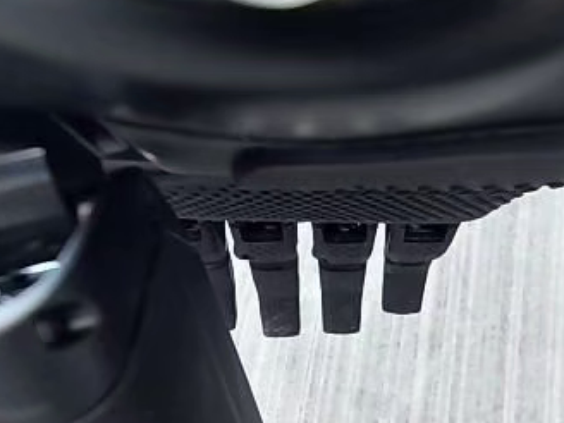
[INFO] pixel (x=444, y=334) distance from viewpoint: 67.1 centimetres
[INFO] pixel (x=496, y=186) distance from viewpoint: 7.4 centimetres
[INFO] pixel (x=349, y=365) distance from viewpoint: 73.9 centimetres
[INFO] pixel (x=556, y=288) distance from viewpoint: 61.3 centimetres
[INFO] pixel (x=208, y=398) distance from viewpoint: 6.0 centimetres
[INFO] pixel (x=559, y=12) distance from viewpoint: 5.5 centimetres
